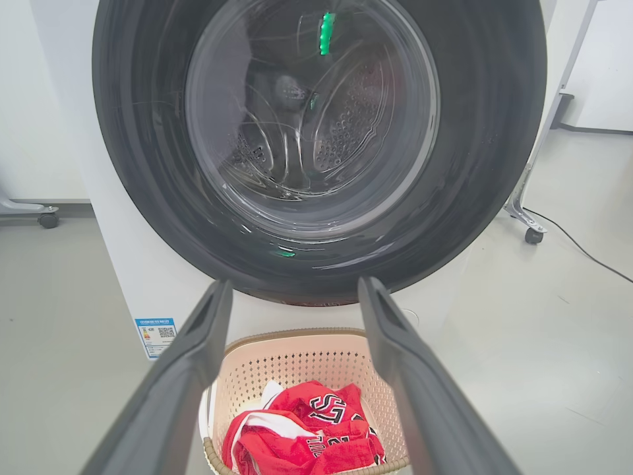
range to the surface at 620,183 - 1.778 m
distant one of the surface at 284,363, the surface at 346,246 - the surface at 284,363
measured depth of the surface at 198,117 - 0.396 m
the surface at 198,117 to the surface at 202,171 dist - 0.070 m
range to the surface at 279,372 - 0.543 m
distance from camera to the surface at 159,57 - 0.336 m
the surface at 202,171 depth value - 0.426 m
